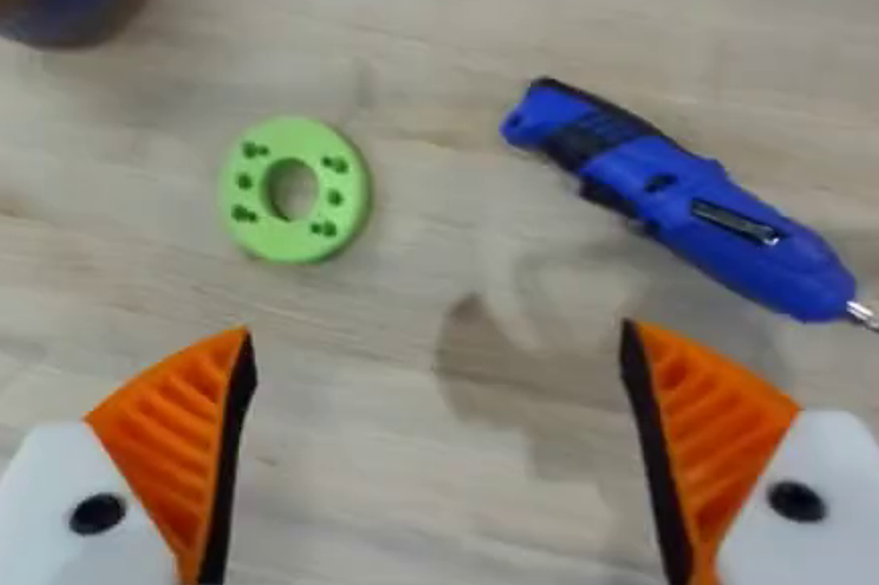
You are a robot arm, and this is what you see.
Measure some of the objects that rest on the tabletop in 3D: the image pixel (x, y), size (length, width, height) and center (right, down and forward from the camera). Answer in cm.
1. green plastic ring: [341, 211]; [9.0, 8.5, 2.1]; [-8.5, -6.0, 45.1] cm

